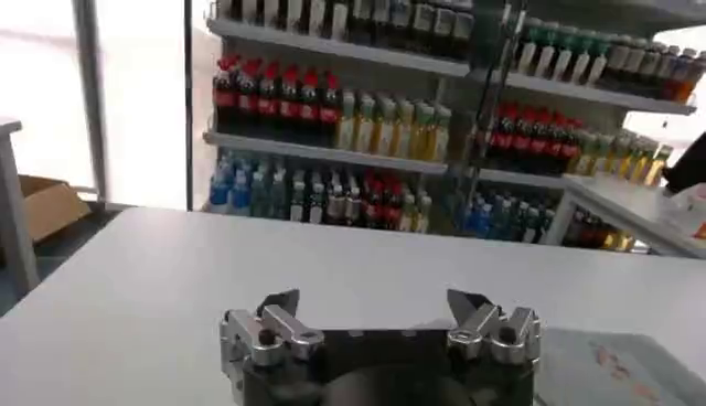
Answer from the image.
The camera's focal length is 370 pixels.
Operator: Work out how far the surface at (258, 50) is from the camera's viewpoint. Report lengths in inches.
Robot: Approx. 58.0 in
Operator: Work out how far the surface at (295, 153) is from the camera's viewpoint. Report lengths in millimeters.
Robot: Approx. 1284 mm
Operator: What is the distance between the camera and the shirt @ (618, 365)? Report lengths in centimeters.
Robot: Approx. 40.2 cm
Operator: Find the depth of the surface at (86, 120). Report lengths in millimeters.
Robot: Approx. 1744 mm
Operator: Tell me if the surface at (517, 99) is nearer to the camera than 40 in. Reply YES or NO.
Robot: NO
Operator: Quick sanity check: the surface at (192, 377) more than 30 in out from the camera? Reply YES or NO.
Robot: NO
